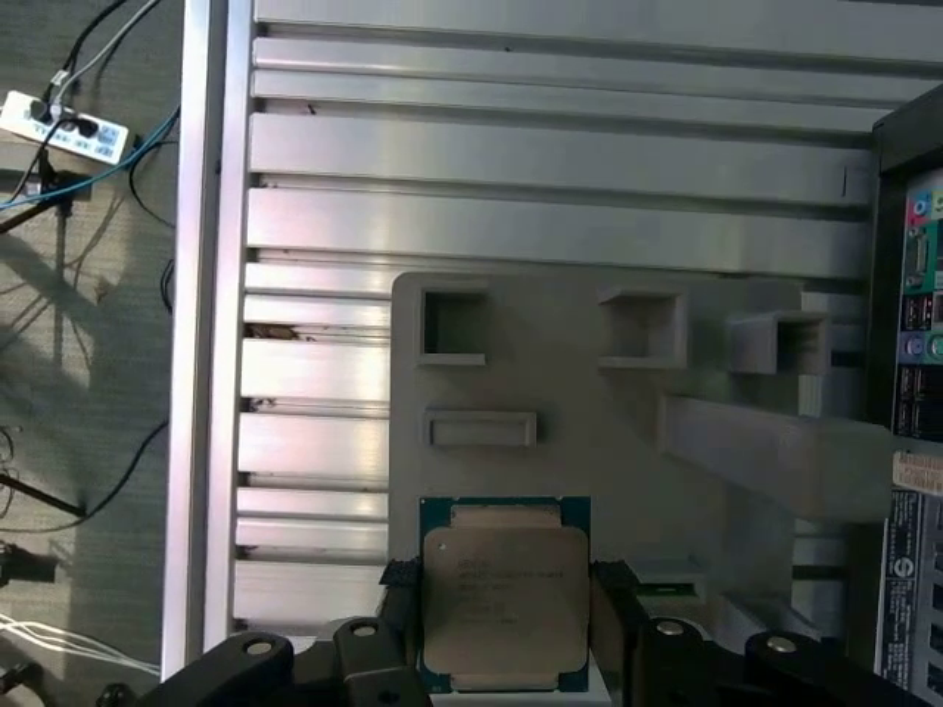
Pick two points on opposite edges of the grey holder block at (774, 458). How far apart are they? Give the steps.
True size ≈ 2.8 cm
Endpoints: (769, 498), (780, 414)
Size in pixels = √((780 - 769)² + (498 - 414)²) = 85 px
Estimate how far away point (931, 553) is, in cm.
29.3
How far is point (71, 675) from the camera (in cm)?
114.9
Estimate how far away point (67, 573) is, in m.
1.137
